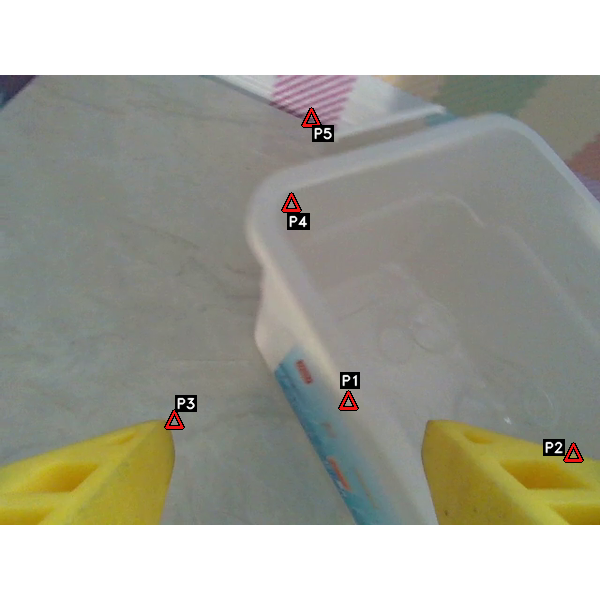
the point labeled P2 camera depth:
32 centimeters
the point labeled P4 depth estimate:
19 centimeters
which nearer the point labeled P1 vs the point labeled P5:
the point labeled P1
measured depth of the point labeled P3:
29 centimeters
